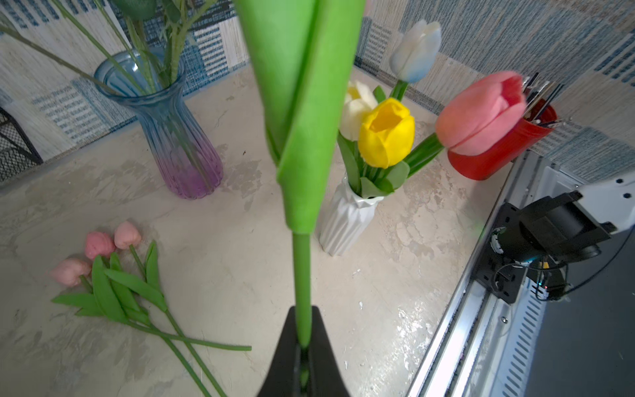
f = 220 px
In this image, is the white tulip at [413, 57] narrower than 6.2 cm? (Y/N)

Y

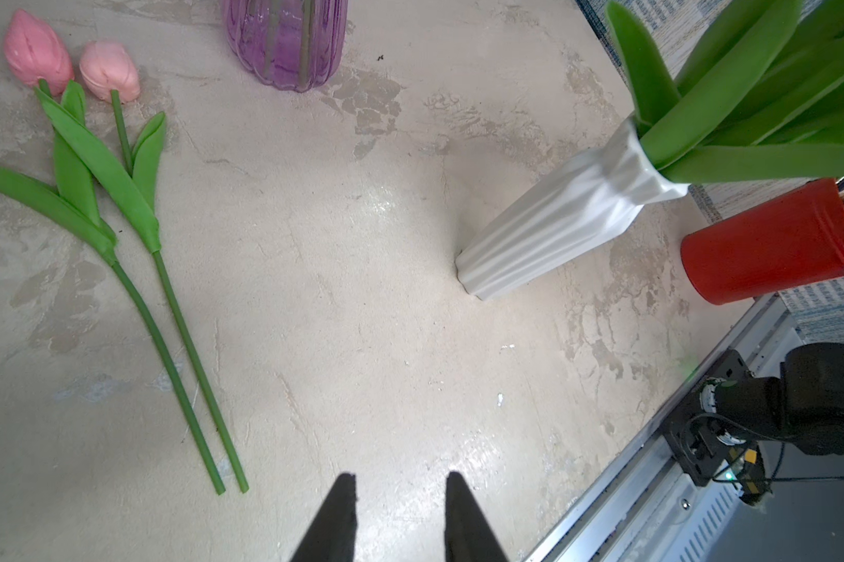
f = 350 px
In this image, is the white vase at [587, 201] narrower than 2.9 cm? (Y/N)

N

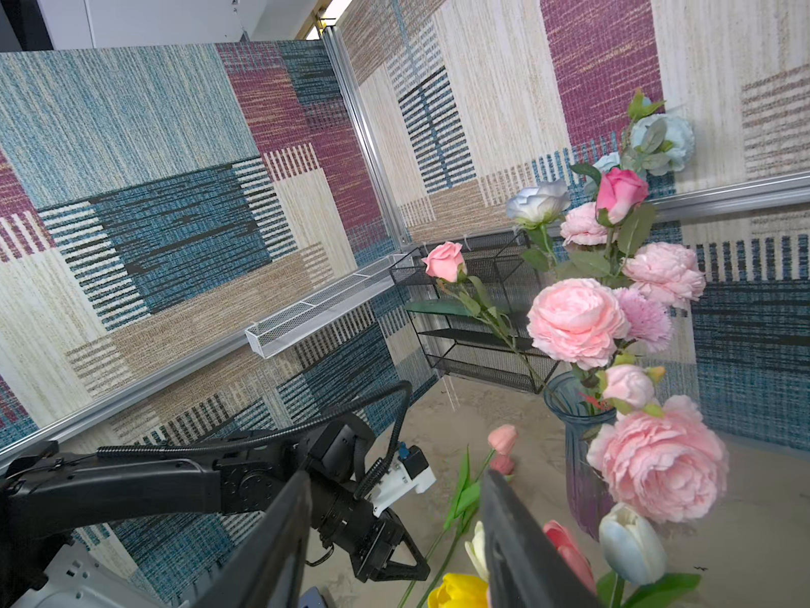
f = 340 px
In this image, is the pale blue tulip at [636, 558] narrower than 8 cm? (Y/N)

Y

